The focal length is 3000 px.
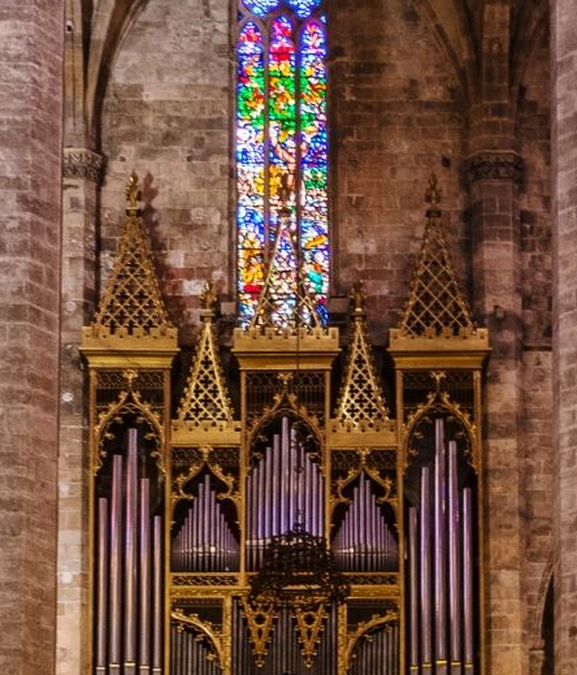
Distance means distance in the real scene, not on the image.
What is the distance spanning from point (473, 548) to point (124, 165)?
5994 mm

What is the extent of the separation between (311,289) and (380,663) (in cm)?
450

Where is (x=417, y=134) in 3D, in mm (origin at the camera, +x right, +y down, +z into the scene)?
(1505, -2357, 34863)

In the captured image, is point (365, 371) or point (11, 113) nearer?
point (11, 113)

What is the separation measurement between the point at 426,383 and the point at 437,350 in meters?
0.38

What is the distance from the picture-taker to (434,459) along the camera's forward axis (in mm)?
33196

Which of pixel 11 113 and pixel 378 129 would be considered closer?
pixel 11 113

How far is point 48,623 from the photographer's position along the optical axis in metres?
25.7

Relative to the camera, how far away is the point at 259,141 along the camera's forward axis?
34806 millimetres

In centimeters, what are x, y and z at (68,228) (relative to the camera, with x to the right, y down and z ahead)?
(-249, -123, 3395)

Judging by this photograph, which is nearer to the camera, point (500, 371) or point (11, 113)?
point (11, 113)

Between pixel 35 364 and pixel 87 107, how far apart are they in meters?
8.69

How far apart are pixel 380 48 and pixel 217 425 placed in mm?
5131

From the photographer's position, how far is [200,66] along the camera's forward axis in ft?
114

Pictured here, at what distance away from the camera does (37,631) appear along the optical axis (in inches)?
1002

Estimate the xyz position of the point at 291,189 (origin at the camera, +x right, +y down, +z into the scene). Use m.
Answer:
(0.04, -1.71, 34.65)

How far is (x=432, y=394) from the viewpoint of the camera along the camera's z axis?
109 ft

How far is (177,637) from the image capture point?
32.6m

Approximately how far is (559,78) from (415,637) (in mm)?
7962

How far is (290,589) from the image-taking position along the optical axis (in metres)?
31.5

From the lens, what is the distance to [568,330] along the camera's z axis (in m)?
26.5
